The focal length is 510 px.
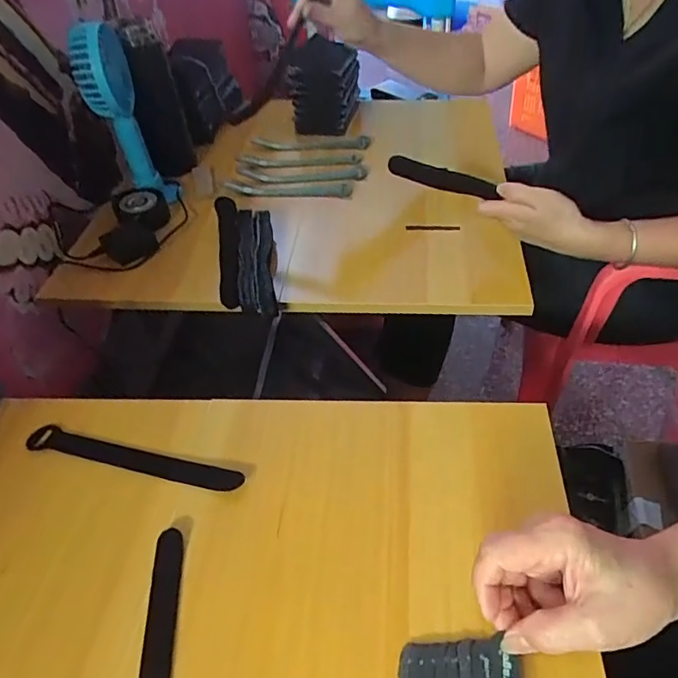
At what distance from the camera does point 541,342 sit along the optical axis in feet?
2.818

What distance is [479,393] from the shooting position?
1.176 m

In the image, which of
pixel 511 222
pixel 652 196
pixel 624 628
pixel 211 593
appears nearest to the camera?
pixel 624 628

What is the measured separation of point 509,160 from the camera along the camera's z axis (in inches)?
91.24

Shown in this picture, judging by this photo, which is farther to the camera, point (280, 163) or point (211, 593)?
point (280, 163)

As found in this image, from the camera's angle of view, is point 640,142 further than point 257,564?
Yes

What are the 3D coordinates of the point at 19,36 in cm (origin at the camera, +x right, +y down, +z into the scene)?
(-36.1, -34.2, 64.2)

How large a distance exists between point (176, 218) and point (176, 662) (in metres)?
0.565

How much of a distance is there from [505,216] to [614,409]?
0.734 m

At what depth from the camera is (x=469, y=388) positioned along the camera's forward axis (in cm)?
117.1

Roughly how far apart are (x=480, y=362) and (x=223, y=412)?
36.76 inches

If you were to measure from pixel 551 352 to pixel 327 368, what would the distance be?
0.571 m

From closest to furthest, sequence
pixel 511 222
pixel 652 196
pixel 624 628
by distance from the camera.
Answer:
pixel 624 628
pixel 511 222
pixel 652 196

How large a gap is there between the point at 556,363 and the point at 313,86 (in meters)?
0.596

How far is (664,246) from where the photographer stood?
53.1 cm

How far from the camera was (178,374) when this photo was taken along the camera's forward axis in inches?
49.34

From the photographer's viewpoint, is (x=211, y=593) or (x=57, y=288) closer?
(x=211, y=593)

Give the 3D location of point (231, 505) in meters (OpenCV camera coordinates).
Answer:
(-0.080, 0.126, 0.388)

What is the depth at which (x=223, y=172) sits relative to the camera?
2.674ft

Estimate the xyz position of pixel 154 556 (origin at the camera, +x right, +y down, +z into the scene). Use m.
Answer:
(-0.131, 0.157, 0.371)

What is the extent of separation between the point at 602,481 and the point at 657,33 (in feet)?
2.147

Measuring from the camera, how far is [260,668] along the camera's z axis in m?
0.311

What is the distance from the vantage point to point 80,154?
2.420 feet
